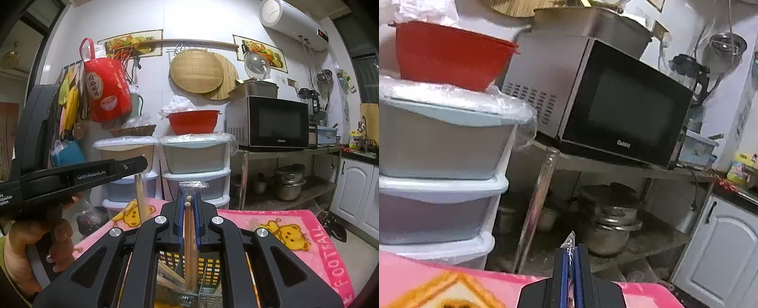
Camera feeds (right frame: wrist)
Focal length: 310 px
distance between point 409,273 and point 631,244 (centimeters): 97
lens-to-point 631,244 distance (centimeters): 124
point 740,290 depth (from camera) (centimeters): 136
